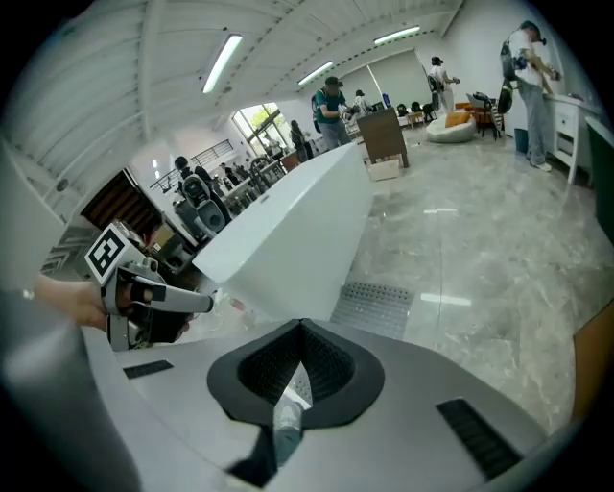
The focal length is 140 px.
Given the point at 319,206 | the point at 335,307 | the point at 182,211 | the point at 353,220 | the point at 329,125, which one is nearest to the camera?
the point at 319,206

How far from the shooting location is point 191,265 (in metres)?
2.46

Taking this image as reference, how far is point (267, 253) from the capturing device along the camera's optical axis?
45.8 centimetres

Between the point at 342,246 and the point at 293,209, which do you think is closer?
the point at 293,209

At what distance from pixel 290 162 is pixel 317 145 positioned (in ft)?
7.47

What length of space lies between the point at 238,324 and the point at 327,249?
3.280 feet

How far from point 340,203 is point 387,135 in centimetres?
140.3

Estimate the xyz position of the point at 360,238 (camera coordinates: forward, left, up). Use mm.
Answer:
(1062, -428, 58)

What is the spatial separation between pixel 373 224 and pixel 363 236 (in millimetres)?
156

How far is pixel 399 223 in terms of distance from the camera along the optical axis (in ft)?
3.15

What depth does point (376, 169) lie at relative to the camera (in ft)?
5.13

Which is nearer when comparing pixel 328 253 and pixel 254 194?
pixel 328 253

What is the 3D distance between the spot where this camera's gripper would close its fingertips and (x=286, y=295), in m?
0.44

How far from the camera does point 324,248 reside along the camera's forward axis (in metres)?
0.71

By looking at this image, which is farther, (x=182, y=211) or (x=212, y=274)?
(x=182, y=211)

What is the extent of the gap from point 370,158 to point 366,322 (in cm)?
193.9

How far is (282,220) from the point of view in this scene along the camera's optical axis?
50.4 cm

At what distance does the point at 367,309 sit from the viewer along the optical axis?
66.6 centimetres

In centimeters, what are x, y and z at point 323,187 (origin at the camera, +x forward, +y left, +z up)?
(69.4, -9.8, 29.5)

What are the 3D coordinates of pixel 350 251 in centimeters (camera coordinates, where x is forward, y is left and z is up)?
(93.4, -30.8, -3.3)

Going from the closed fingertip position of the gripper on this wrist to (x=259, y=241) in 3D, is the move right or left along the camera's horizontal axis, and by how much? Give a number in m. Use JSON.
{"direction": "left", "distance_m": 0.136}

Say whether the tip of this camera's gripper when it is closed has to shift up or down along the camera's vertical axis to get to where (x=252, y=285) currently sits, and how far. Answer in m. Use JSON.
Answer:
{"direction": "down", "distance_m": 0.069}

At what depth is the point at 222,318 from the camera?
4.047ft

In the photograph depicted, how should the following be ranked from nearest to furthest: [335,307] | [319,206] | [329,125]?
[319,206], [335,307], [329,125]

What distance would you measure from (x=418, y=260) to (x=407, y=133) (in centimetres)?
429.3

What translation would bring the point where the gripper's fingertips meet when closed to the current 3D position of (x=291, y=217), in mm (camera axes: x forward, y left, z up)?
(428, 43, 161)

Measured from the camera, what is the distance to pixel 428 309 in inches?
19.79
